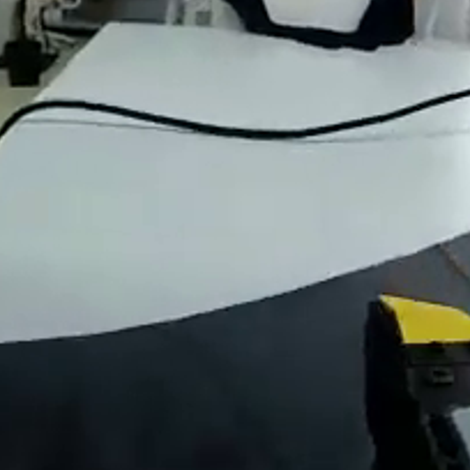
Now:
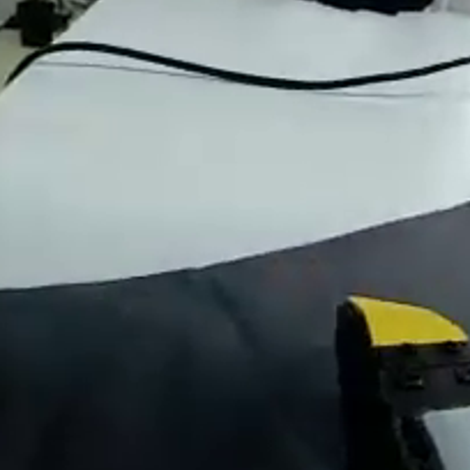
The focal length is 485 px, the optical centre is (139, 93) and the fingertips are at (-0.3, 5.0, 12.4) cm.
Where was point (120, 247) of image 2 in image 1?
[108, 300]
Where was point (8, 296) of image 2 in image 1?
[6, 346]
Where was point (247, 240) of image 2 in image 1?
[221, 294]
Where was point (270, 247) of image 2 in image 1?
[240, 300]
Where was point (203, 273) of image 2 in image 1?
[179, 324]
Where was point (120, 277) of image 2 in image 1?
[104, 331]
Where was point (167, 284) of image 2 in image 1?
[147, 334]
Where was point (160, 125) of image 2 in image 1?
[143, 183]
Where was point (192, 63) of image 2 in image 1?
[176, 118]
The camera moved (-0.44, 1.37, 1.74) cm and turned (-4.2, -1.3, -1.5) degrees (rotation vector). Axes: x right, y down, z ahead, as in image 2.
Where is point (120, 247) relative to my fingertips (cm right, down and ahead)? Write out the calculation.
In image 1: (108, 300)
Lens distortion: too large to triangulate
Depth: about 16.7 cm
Right of the camera: about -0.6 cm
Down from the camera: about 5.5 cm
From the fingertips = (right, down, depth) - fingertips = (-0.6, 5.5, 16.7) - (-0.3, 5.0, 12.4) = (-0.3, 0.5, 4.3) cm
Between the fingers? no
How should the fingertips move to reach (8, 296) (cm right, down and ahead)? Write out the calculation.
In image 1: (6, 346)
Lens distortion: too large to triangulate
Depth: about 13.7 cm
Right of the camera: about -4.1 cm
Down from the camera: about 6.3 cm
From the fingertips = (right, down, depth) - fingertips = (-4.1, 6.3, 13.7) - (-0.3, 5.0, 12.4) = (-3.8, 1.3, 1.3) cm
Between the fingers? maybe
